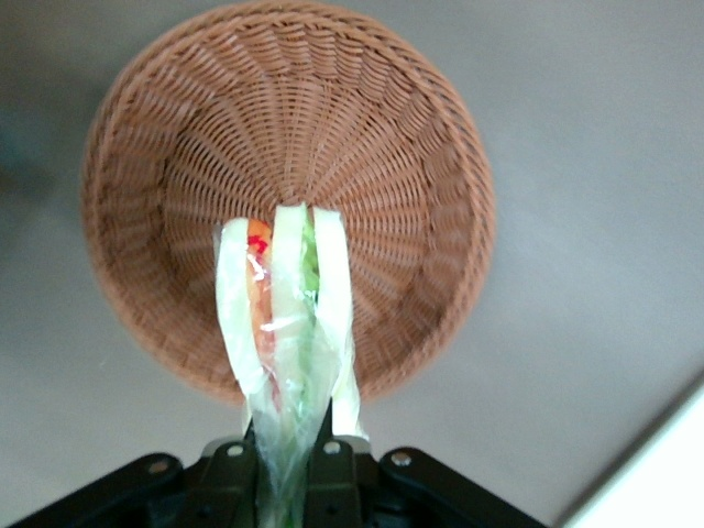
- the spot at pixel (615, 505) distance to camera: 0.415m
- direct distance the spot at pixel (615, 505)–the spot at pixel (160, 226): 0.498m
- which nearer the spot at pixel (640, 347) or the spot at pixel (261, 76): the spot at pixel (261, 76)
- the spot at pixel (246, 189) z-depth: 0.335m
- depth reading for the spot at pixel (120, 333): 0.386m
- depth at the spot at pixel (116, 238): 0.321m
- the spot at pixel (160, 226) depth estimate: 0.348m
